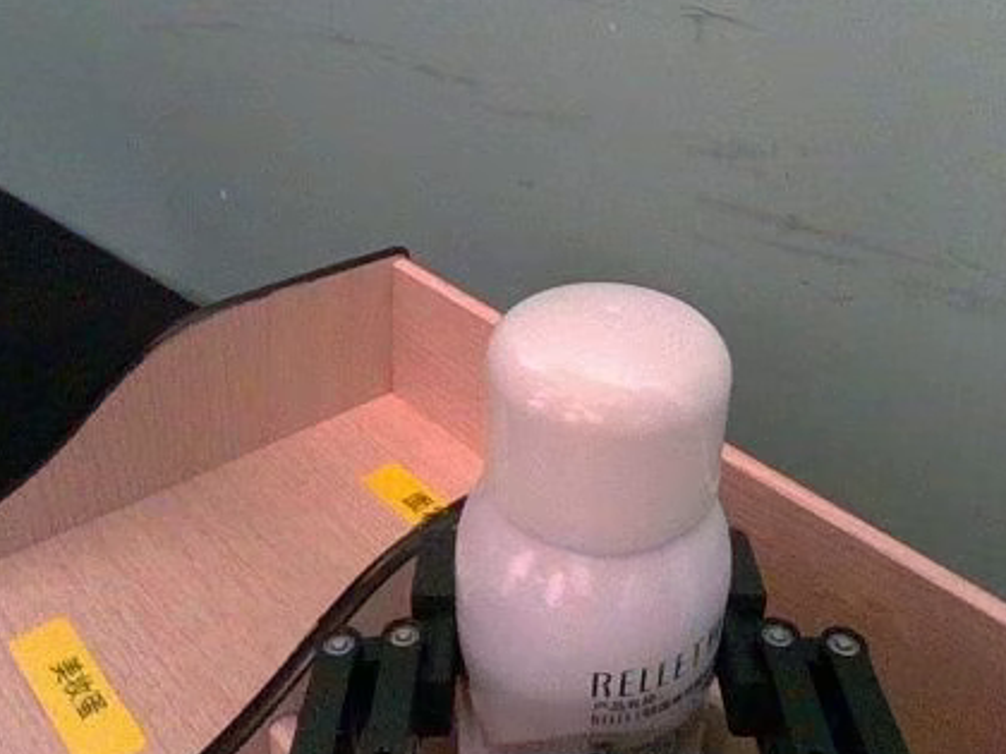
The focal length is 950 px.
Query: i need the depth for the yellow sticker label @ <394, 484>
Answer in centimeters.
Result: 27.7 centimetres.
